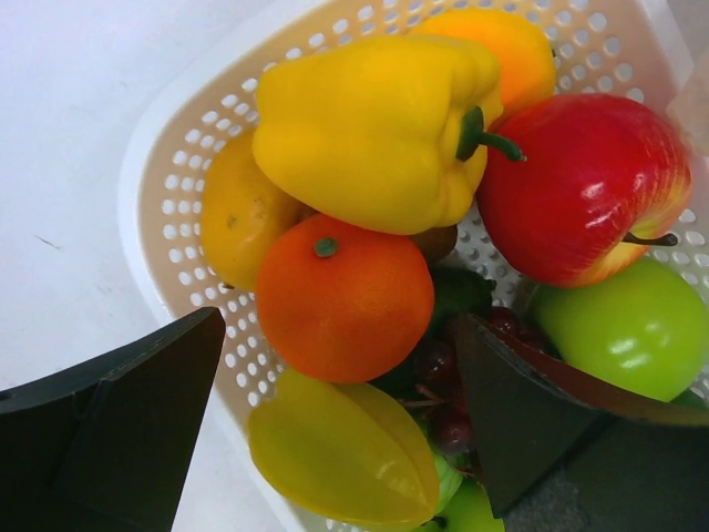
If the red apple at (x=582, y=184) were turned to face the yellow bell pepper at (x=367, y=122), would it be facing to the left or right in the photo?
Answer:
Left
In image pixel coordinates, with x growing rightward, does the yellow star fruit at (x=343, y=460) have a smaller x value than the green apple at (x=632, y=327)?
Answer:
Yes
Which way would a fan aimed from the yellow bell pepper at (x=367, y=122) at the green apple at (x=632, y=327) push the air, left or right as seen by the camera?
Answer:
Right
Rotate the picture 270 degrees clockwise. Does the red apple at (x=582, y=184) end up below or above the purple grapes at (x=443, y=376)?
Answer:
Above
